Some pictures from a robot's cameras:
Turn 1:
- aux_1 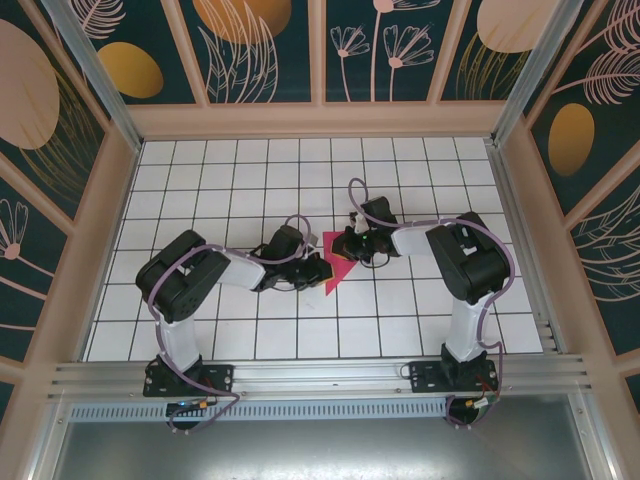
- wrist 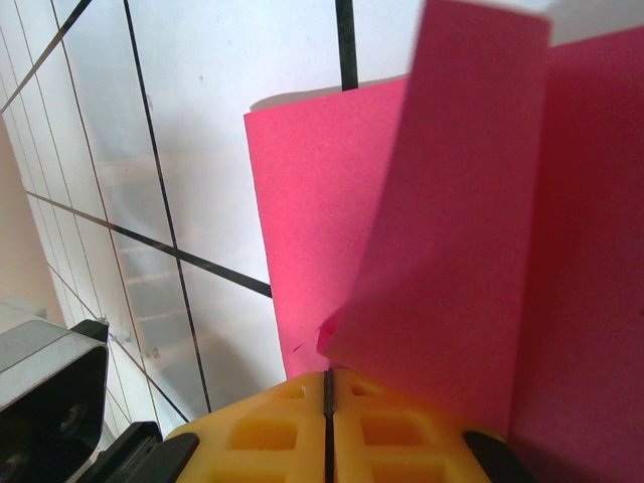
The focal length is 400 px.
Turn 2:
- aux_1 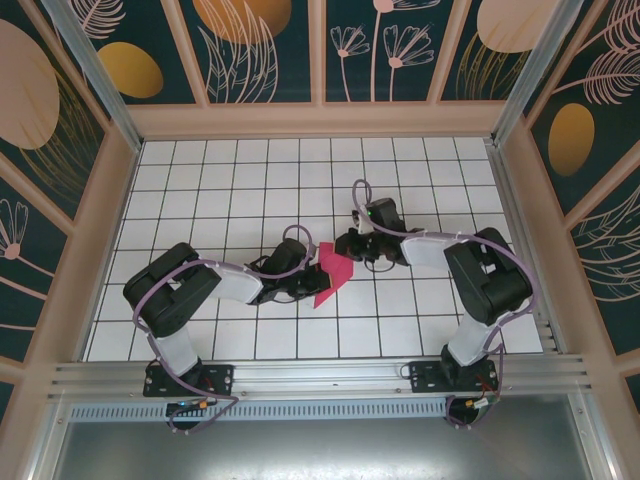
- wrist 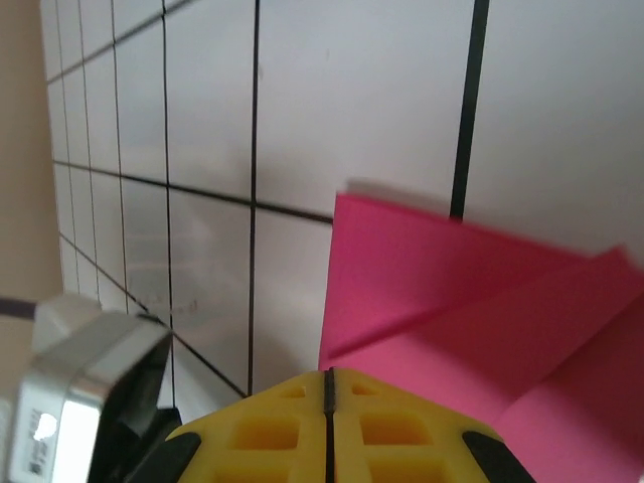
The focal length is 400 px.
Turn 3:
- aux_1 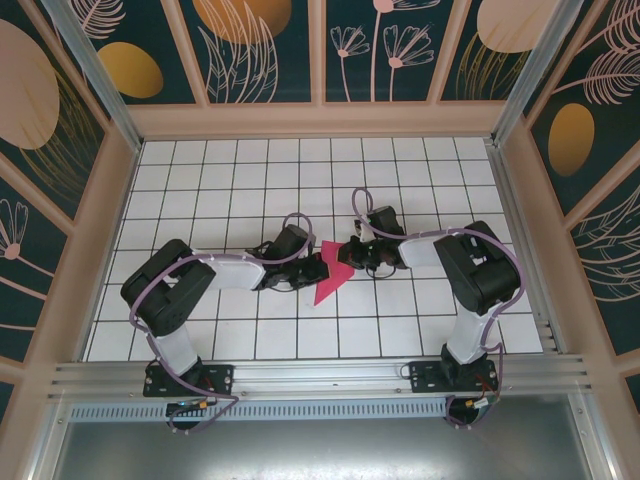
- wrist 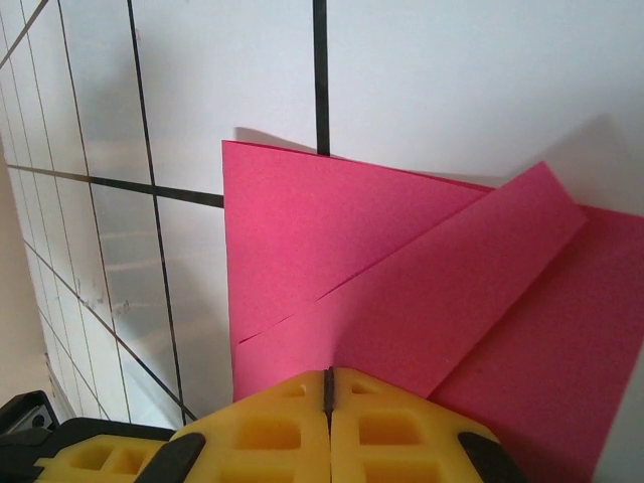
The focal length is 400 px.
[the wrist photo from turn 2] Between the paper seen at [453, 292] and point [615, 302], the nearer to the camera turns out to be point [615, 302].
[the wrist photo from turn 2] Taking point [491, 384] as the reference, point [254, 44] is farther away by 6.8 cm.
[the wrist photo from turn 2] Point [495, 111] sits 9.6 cm from the camera.
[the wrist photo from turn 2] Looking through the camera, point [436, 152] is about 10.9 cm away.
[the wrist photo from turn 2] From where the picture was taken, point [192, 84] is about 21.2 cm away.
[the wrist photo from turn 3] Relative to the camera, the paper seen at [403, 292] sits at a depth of 7.4 cm.
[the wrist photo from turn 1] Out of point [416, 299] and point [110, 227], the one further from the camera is point [110, 227].
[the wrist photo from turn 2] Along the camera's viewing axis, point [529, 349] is 9.2 cm out.
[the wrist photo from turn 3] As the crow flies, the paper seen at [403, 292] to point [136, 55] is 13.7 cm.
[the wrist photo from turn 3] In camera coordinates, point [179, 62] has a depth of 12.4 cm.
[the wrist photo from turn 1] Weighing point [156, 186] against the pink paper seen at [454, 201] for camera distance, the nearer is the pink paper seen at [454, 201].
